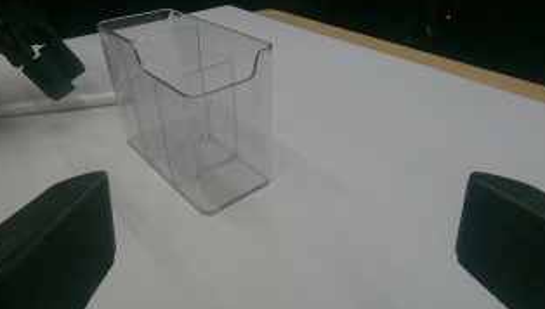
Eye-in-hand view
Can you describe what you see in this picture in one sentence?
A clear plastic organizer with dividers stands empty on a white surface, with two dark gripper fingers at the lower left and right edges.
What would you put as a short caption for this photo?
Clear organizer on white table
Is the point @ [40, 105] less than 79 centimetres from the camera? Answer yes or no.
yes
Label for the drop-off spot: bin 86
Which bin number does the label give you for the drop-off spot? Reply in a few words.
Bin 86
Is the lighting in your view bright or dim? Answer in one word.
Dim
